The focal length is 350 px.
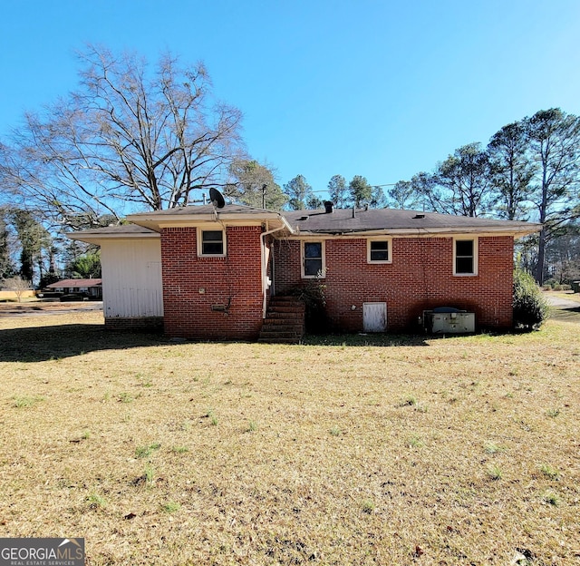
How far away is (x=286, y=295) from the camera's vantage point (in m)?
11.4

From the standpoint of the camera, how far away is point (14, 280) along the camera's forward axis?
41906 millimetres

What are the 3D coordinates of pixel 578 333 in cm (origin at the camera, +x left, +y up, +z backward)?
(-865, -151, -1036)

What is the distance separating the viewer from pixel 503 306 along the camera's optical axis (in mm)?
11273

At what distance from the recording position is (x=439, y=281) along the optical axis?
37.2 feet

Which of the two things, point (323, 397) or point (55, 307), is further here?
point (55, 307)

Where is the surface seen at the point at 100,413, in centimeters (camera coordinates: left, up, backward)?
(234, -160, -425)

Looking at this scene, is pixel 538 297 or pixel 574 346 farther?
pixel 538 297

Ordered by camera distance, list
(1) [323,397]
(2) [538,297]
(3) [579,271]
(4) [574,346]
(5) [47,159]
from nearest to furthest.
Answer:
(1) [323,397]
(4) [574,346]
(2) [538,297]
(5) [47,159]
(3) [579,271]

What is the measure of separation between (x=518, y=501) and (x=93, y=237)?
12.1 metres

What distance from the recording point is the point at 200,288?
31.9ft

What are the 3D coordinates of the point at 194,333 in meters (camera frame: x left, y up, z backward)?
(2.72, -1.43, -9.82)

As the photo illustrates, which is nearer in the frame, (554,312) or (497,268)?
(497,268)

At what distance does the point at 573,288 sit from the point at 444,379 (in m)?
35.5

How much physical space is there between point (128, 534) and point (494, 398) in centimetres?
459

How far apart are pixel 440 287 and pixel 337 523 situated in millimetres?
10274

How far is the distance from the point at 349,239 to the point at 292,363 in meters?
5.76

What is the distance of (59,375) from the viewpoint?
603cm

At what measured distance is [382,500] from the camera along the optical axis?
2.56m

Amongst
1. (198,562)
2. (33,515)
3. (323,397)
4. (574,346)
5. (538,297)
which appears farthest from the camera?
(538,297)

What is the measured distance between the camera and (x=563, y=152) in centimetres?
3192

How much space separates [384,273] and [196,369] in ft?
23.7

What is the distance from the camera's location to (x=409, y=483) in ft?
9.13
